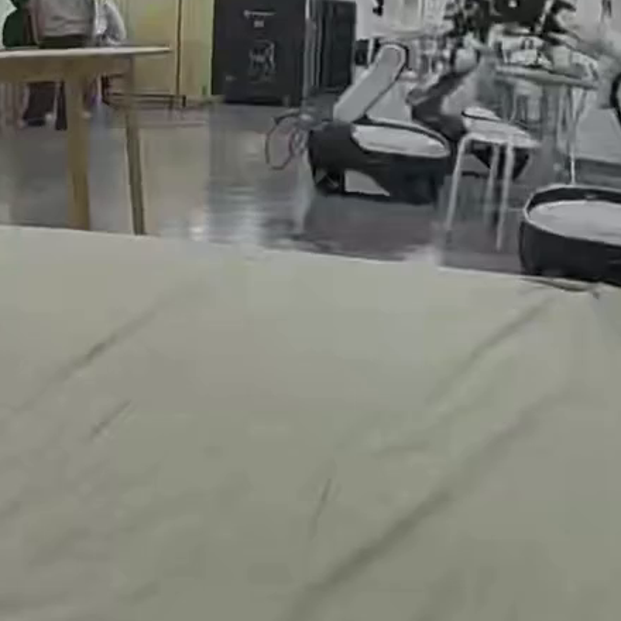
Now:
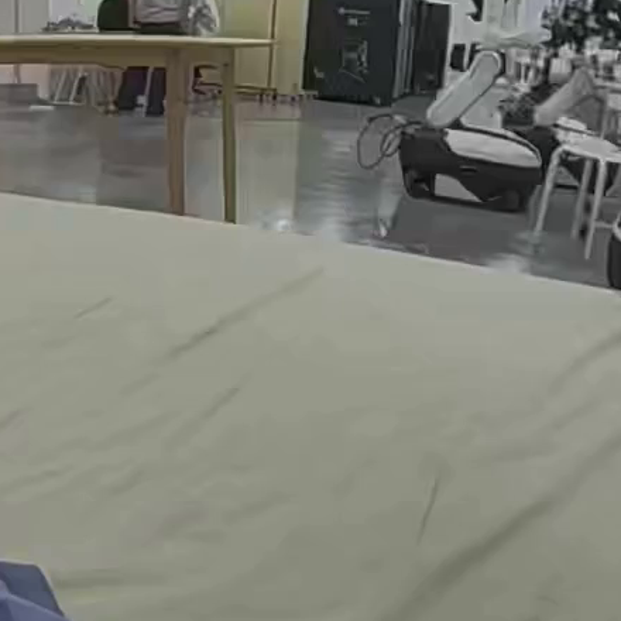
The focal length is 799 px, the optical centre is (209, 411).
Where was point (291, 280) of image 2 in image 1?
[181, 291]
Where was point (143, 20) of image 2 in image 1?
[48, 34]
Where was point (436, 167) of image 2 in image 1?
[345, 163]
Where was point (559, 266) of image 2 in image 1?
[470, 253]
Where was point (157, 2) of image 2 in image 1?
[61, 15]
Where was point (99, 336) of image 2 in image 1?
out of view
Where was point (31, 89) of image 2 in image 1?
out of view
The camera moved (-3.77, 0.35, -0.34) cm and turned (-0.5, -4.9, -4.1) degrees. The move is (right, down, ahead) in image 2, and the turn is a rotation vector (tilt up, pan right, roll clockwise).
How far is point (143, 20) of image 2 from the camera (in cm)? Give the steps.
Match in image 1: (48, 34)
Lens distortion: too large to triangulate
Estimated depth ≈ 571.4 cm
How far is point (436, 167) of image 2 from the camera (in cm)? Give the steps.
Match in image 1: (345, 163)
Lens distortion: too large to triangulate
Estimated depth ≈ 370.4 cm
